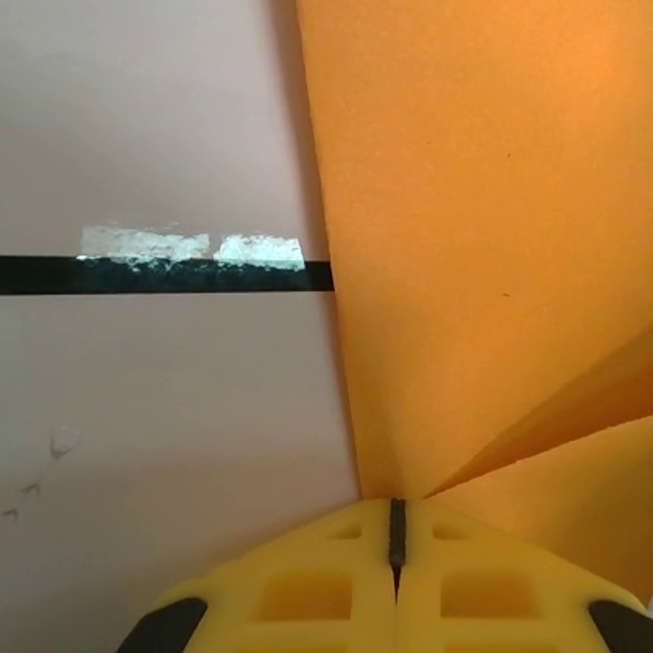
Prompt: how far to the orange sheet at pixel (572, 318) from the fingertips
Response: Estimated at 4.7 cm.

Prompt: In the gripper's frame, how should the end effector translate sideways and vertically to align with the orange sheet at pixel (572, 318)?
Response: It's 3.1 cm right and 2.2 cm up.

